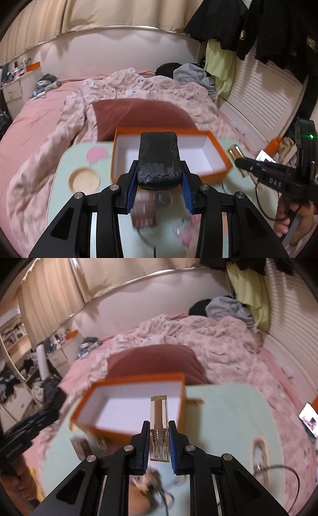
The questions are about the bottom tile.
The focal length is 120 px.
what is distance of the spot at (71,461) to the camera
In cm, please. The camera is 20.9 cm from the spot at (71,461).
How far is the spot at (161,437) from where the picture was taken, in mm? The camera is 104 mm from the spot at (161,437).
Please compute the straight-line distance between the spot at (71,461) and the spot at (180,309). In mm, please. Around 1359 mm.
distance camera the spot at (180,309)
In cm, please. Somewhere near 100.3 cm.
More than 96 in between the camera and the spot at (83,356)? No.
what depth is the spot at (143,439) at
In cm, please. The spot at (143,439) sits about 8.6 cm away.
